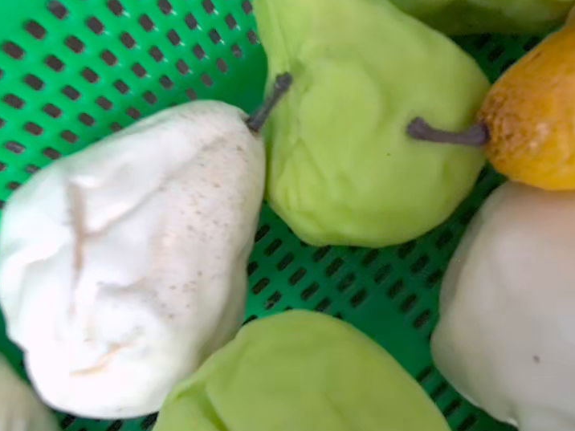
- Which sits in front relative to the camera, point 373,110 or point 402,9?
- Point 373,110.
- What distance is point 142,346 from the camera at? Measure in meters.
- 0.142 m.
- How much further from the lens than point 49,170 is point 380,324? Measure in meters.
- 0.043 m.
- What depth would a depth sensor at the camera report for point 161,351? Measure in meters.
- 0.143 m.
- Range to point 423,267? Measure in meters.
- 0.191 m.
- Not the pixel distance, the real one: how far is point 373,110 from point 161,351? Measure in meters.
- 0.079 m.
